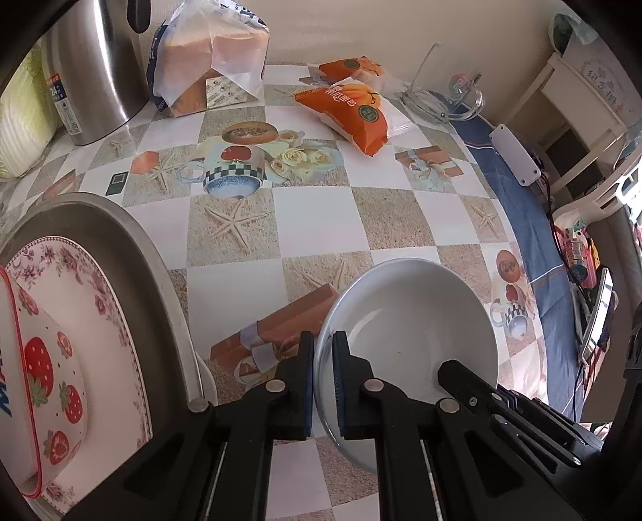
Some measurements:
Q: Is it the case that pixel column 425, row 145 lies farther from the camera than pixel column 492, row 372?
1: No
2: Yes
A: 2
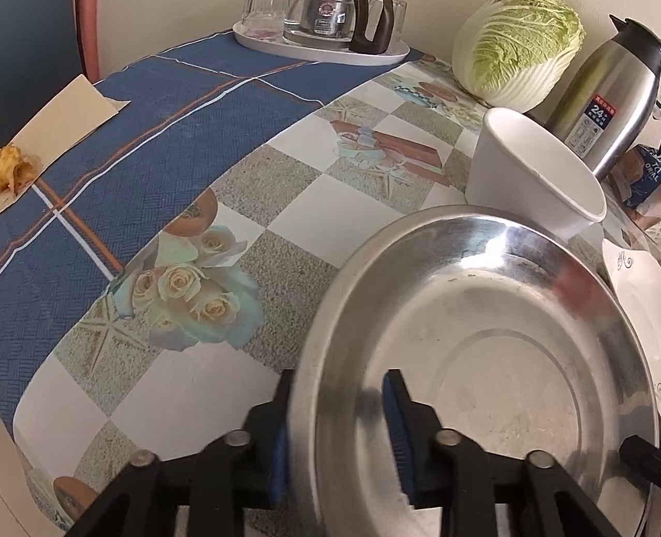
Q: Is it the case that pixel column 237, row 306 lies farther from the camera than pixel column 550, row 246?
1: Yes
2: No
A: 2
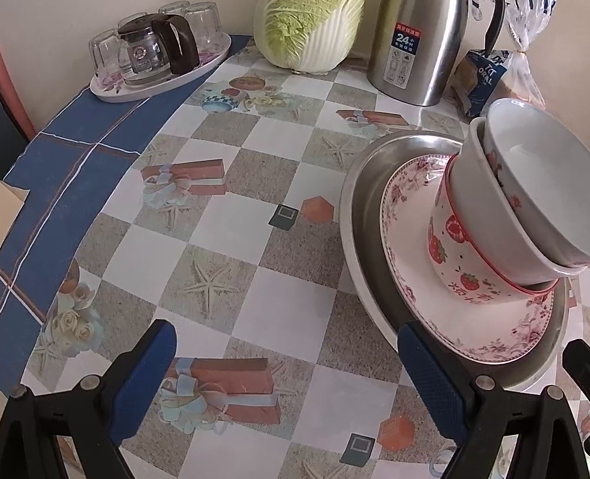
Q: Is it the case that pixel column 78, row 70 lies farther from the camera than pixel column 186, row 388?
1: Yes
2: No
A: 1
